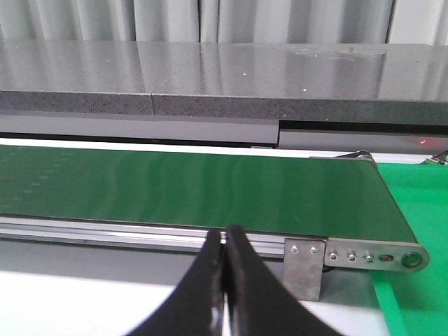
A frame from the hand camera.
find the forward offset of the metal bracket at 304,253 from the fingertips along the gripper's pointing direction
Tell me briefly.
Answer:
Approximately 6.1 in.
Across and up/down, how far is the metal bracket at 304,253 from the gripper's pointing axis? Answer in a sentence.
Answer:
You'd move 2.6 in right and 4.3 in down.
